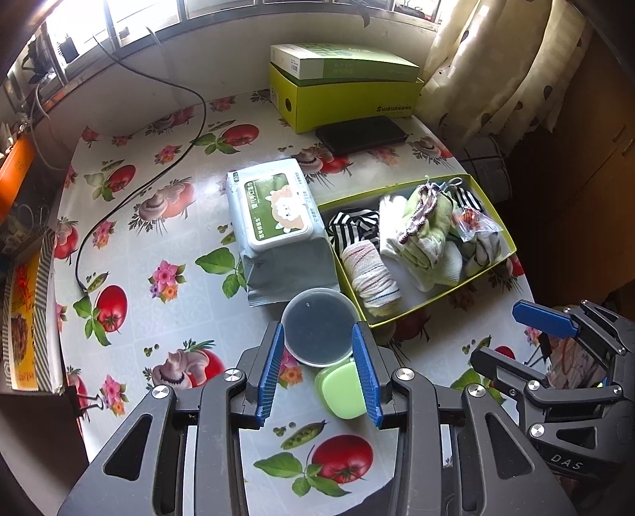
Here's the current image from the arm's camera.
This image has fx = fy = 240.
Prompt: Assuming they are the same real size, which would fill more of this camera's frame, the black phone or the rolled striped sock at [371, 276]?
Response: The rolled striped sock

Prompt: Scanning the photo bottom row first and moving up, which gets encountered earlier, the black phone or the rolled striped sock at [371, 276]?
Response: The rolled striped sock

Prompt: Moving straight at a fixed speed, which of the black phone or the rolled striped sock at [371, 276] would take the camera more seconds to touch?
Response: The black phone

